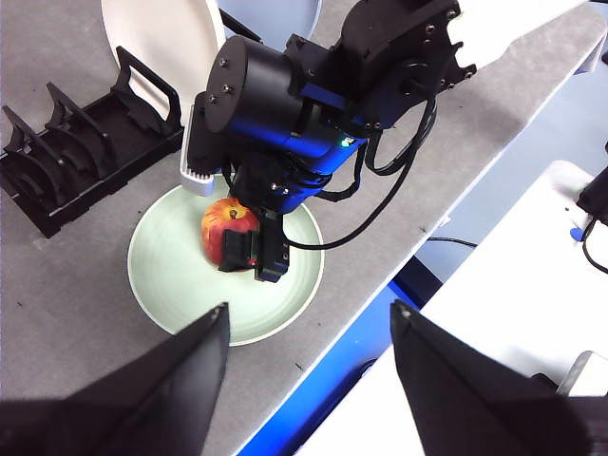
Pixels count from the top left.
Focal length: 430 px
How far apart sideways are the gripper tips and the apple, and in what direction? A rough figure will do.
About 8 cm to the left.
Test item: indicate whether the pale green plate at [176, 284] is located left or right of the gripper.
I'm going with left.
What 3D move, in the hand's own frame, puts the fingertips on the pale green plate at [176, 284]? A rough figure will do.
Move the gripper 14 cm to the left, 14 cm down and 29 cm forward.
